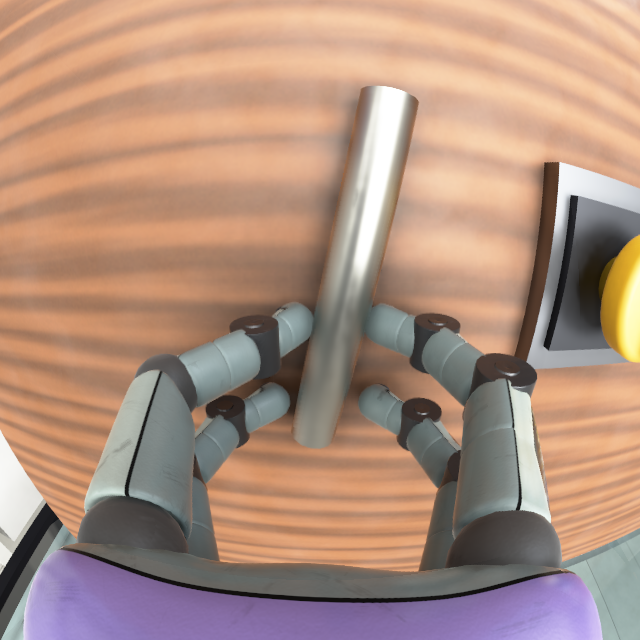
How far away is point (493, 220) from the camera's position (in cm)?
11.5

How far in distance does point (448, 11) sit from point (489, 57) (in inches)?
0.97

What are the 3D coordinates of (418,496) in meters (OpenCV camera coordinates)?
(0.061, 0.109, 0.178)

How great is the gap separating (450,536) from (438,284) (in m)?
0.09

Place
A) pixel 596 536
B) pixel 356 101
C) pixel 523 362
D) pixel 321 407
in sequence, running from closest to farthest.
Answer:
1. pixel 523 362
2. pixel 356 101
3. pixel 321 407
4. pixel 596 536

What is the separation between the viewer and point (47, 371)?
154 millimetres

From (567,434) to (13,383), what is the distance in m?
0.38

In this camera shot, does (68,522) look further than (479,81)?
Yes

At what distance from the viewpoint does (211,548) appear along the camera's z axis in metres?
0.07

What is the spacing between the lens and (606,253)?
0.10m

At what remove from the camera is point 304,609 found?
2.4 centimetres

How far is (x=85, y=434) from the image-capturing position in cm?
17.3

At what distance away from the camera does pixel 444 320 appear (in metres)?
0.11

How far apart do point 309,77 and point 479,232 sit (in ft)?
0.29

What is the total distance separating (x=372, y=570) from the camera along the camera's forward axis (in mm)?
33

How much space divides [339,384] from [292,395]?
0.112 ft

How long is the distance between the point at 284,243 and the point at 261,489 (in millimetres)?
144

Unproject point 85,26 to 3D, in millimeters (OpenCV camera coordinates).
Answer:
(-108, -136, 81)

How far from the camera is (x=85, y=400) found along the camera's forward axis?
6.31 inches

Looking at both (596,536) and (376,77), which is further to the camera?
(596,536)

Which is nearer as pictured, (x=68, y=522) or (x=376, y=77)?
(x=376, y=77)

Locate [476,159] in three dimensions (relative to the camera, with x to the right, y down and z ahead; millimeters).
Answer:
(60, -61, 106)

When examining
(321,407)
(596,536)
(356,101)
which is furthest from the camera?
(596,536)
